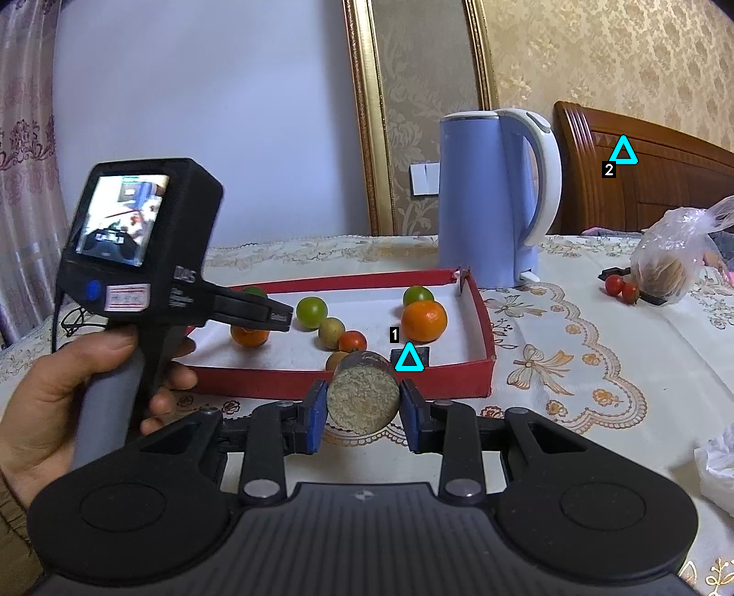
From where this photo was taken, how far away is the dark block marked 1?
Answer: Around 9.9 inches.
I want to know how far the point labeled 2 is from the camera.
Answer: Around 31.8 inches.
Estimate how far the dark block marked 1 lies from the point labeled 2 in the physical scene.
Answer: Around 45.3 inches.
